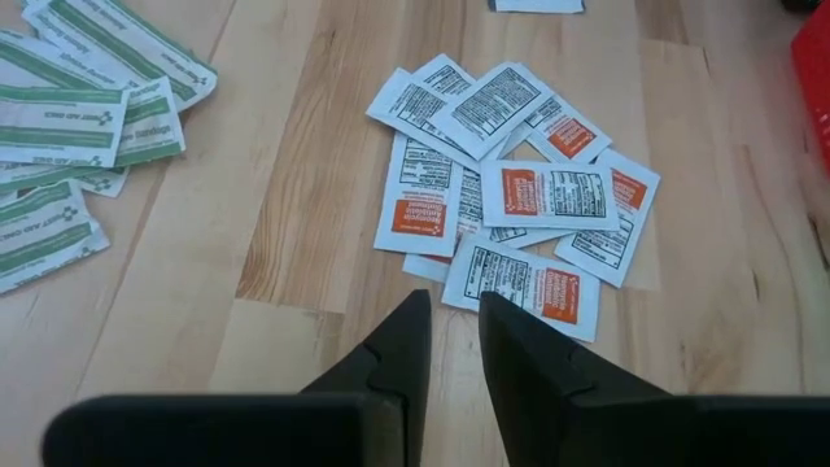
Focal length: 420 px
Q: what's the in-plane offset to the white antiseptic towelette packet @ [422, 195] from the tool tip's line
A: Left: 0.7 cm, up: 0.7 cm
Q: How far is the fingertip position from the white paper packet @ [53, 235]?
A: 16.2 cm
